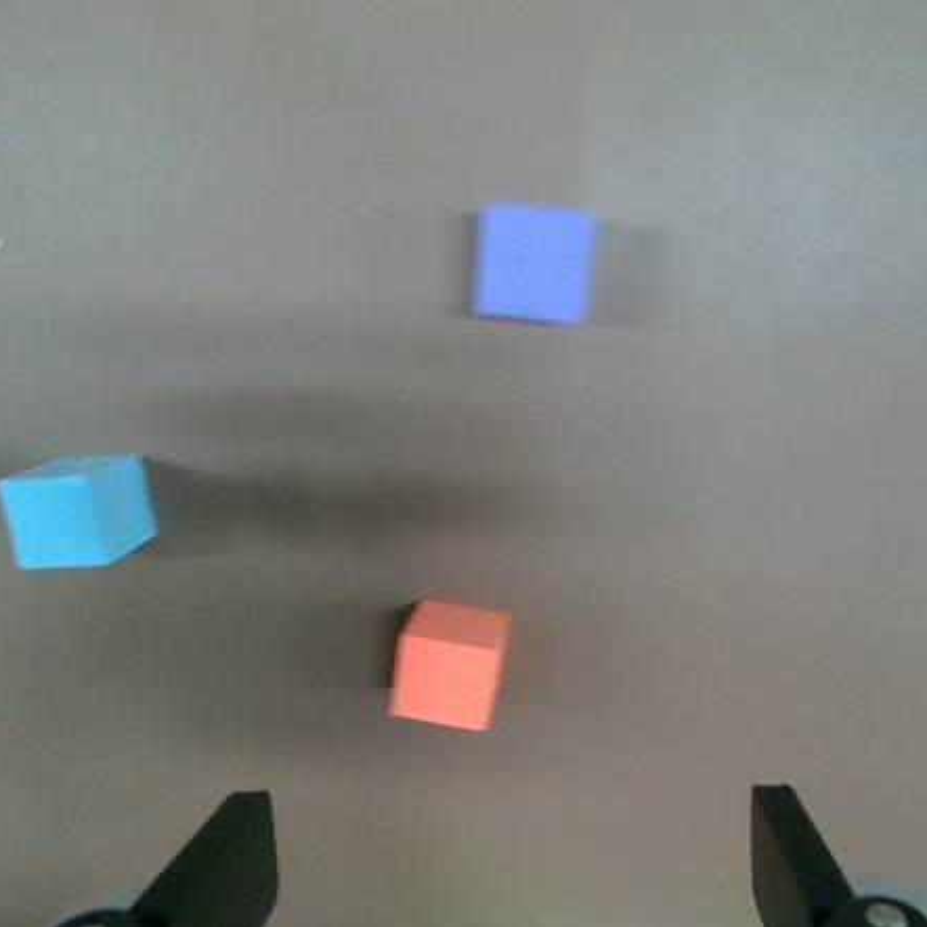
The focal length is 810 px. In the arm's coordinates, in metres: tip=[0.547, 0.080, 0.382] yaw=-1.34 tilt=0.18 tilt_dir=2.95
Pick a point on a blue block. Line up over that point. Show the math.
Blue block: pixel (74, 512)
Spot straight below the gripper: (589, 432)
Gap right in the picture ≈ -0.316 m
Gap up in the picture ≈ -0.038 m
Picture right, in the arm's axes = (cos(yaw), sin(yaw)) = (cos(-1.34), sin(-1.34)) = (0.229, -0.973)
Picture up, in the arm's axes = (-sin(yaw), cos(yaw)) = (0.973, 0.229)
Move = gap right × picture right + gap up × picture up = -0.316 × (0.229, -0.973) + (-0.038) × (0.973, 0.229) = (-0.109, 0.299) m
New position = tip + move = (0.547, 0.080) + (-0.109, 0.299) = (0.438, 0.379) m
Length of the move = √((-0.109)² + 0.299²) = 0.318 m
Already lined up (within 0.02 m)? 0.318 ≥ 0.02, so no
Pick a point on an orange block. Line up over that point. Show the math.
Orange block: pixel (451, 644)
Spot straight below the gripper: (589, 432)
Gap right in the picture ≈ -0.086 m
Gap up in the picture ≈ -0.128 m
Picture right, in the arm's axes = (cos(yaw), sin(yaw)) = (cos(-1.34), sin(-1.34)) = (0.229, -0.973)
Picture up, in the arm's axes = (-sin(yaw), cos(yaw)) = (0.973, 0.229)
Move = gap right × picture right + gap up × picture up = -0.086 × (0.229, -0.973) + (-0.128) × (0.973, 0.229) = (-0.144, 0.054) m
New position = tip + move = (0.547, 0.080) + (-0.144, 0.054) = (0.403, 0.134) m
Length of the move = √((-0.144)² + 0.054²) = 0.154 m
Already lined up (within 0.02 m)? 0.154 ≥ 0.02, so no
